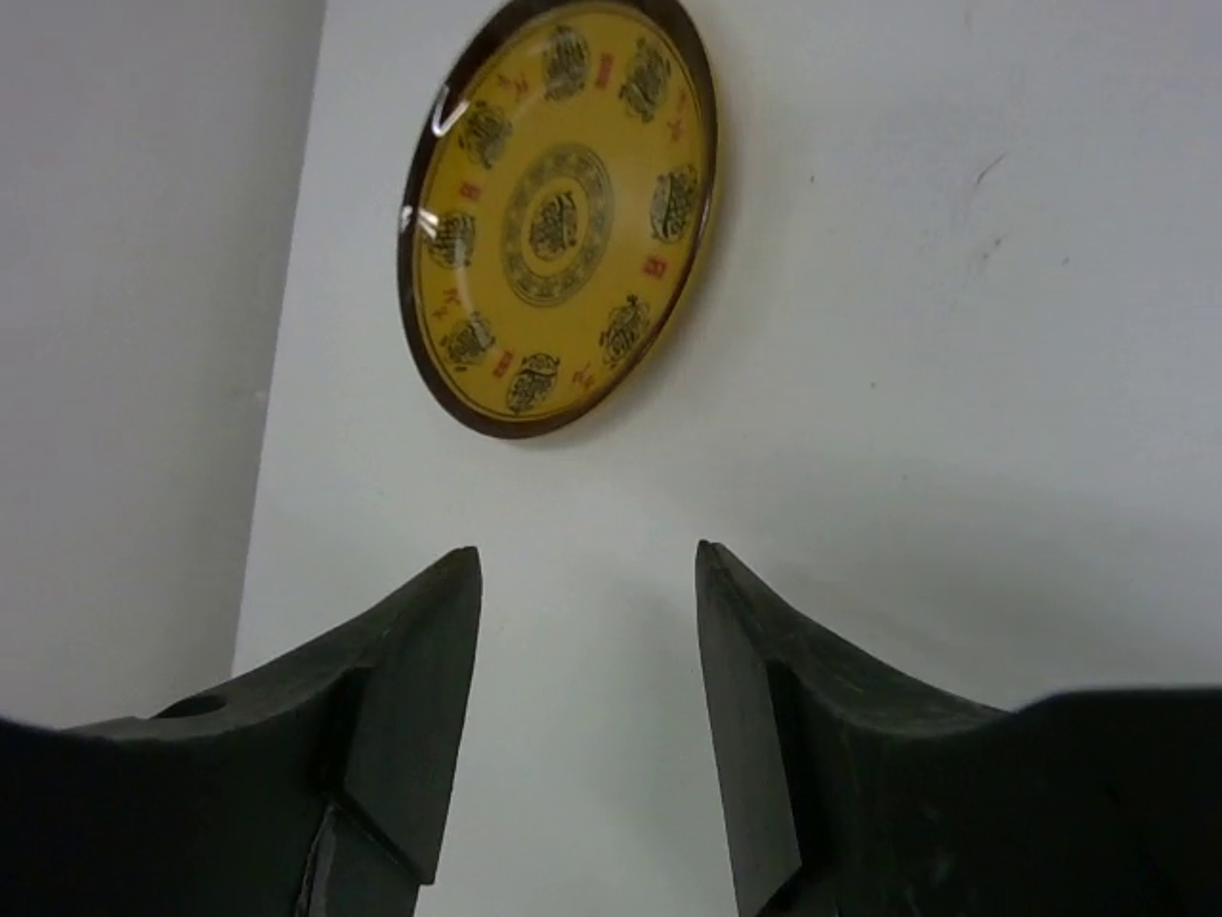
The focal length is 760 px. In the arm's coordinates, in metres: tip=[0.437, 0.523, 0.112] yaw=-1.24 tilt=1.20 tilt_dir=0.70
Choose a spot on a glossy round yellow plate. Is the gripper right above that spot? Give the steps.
Glossy round yellow plate: at (558, 199)
Where the gripper would land: (767, 569)
Error right in the picture: about -0.064 m
Error up in the picture: about 0.124 m
Picture right, in the arm's axes = (cos(yaw), sin(yaw)) = (cos(-1.24), sin(-1.24)) = (0.325, -0.946)
Picture up, in the arm's axes = (-sin(yaw), cos(yaw)) = (0.946, 0.325)
Move = error right * picture right + error up * picture up = -0.064 * (0.325, -0.946) + 0.124 * (0.946, 0.325) = (0.097, 0.101) m
Target = tip + move = (0.437, 0.523) + (0.097, 0.101) = (0.534, 0.624) m
Distance to move = sqrt(0.097^2 + 0.101^2) = 0.140 m
Lined up (within 0.02 m)? 0.140 >= 0.02, so no
